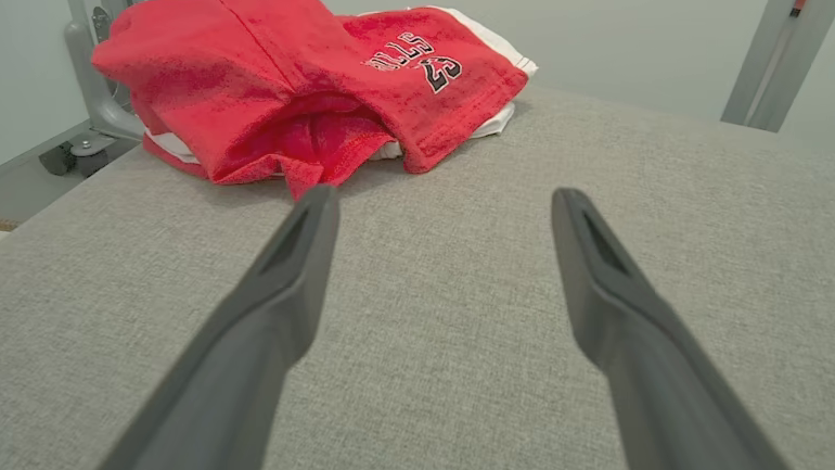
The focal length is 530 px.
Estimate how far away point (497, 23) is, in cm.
78.4
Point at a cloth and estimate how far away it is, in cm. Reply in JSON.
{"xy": [282, 87], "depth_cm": 29.6}
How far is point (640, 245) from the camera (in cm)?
29.3
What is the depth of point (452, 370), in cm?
22.4
